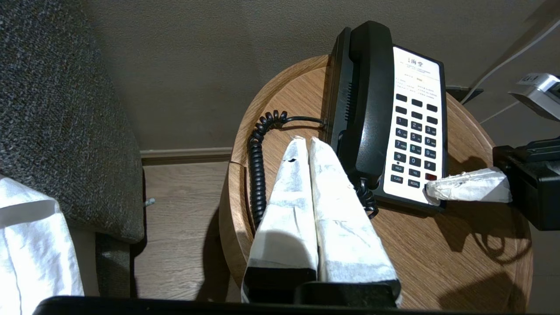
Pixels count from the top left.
(1) i need the depth for the point at 148,109
Give it in m.
Solution: about 0.605 m
(2) Checking: how far is the handset at 369,100 from my camera right now in m?
Solution: about 0.300 m
(3) distance camera the point at 131,234
Give it in m.
Solution: about 0.596 m
(4) distance from the point at 148,109 to the handset at 369,100 in m?
Solution: about 0.485 m
(5) Between the point at 357,112 and the point at 185,244, which is further from where the shot was taken?
Solution: the point at 185,244
(6) Nearer to camera: the point at 195,127, or the point at 517,219?
Solution: the point at 517,219
(7) From the camera, how far is the point at 264,164 in m?
Solution: about 0.317 m
(8) I need the actual distance from the point at 264,164 to the point at 195,127, not the on-screen one. Give it in m.
Solution: about 0.451 m
